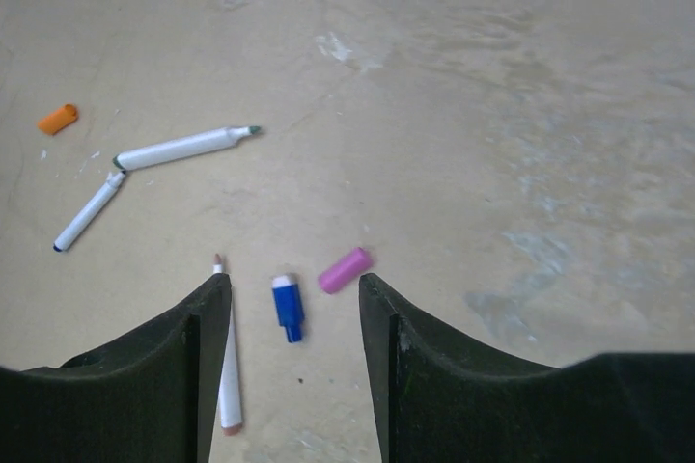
How far must I translate sideways so my jaws align with the white pen at column 110, row 187 in mm? -> 131 mm to the left
Does the pink cap at column 351, row 265 appear on the left or right relative to the tool tip? -> right
Robot, how far forward along the gripper's axis is the blue cap at column 286, row 288 from your fingertips in mm? -> 46 mm
